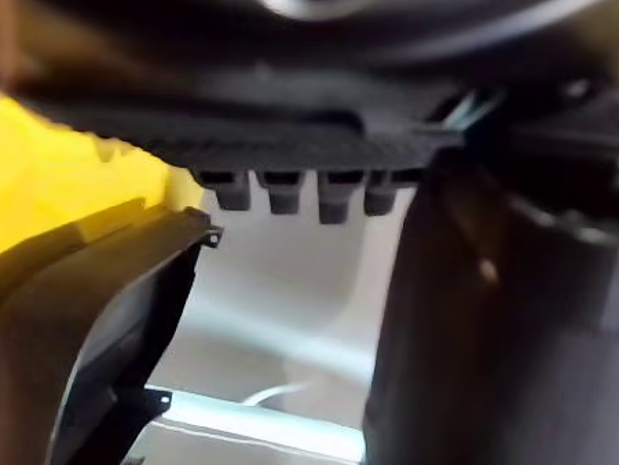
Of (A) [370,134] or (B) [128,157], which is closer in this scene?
(A) [370,134]

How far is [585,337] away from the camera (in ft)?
0.139

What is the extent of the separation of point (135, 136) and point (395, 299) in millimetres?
47

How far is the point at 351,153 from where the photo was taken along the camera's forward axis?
6.8cm

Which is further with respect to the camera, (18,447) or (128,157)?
(128,157)

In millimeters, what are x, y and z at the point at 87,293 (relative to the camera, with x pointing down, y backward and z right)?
(19, -129, -69)

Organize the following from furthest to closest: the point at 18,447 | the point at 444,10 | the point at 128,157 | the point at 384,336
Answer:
the point at 128,157
the point at 18,447
the point at 384,336
the point at 444,10

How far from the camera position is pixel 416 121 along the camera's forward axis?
0.058 meters

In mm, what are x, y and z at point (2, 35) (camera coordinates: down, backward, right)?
(-22, -48, -35)

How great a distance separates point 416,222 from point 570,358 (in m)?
0.026

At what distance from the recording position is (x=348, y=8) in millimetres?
45

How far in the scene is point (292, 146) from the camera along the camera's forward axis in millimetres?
67

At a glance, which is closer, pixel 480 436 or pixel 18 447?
pixel 480 436

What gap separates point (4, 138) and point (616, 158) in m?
0.142

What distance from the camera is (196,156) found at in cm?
7.3

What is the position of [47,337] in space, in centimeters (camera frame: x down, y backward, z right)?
(3.0, -11.6, -7.4)

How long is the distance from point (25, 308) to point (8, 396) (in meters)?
0.024

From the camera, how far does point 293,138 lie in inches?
2.48

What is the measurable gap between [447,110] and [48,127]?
13.0cm

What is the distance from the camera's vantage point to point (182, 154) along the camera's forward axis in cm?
7.2

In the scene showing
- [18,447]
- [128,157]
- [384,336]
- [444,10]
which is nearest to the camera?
[444,10]

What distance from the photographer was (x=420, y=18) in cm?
4.5
